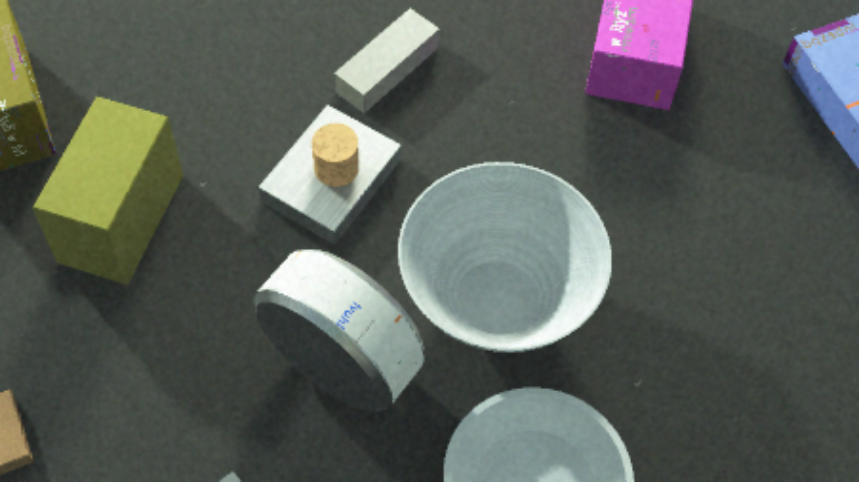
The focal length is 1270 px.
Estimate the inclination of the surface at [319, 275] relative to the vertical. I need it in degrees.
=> approx. 73 deg
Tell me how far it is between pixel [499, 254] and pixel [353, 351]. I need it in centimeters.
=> approx. 14 centimetres
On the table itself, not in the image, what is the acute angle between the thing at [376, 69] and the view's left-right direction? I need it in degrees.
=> approx. 48 deg
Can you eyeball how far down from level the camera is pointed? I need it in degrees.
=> approx. 61 deg
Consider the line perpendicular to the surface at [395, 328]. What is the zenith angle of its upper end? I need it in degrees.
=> approx. 45 deg
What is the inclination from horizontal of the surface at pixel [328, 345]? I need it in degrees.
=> approx. 89 deg
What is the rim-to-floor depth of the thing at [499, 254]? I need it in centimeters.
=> approx. 5 centimetres
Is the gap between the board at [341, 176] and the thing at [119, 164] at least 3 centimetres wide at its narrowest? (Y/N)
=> Y
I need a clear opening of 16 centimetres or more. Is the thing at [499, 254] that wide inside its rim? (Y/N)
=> N
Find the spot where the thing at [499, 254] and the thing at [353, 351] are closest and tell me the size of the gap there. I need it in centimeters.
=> approx. 1 centimetre
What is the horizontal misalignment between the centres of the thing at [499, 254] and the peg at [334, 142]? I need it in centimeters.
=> approx. 11 centimetres
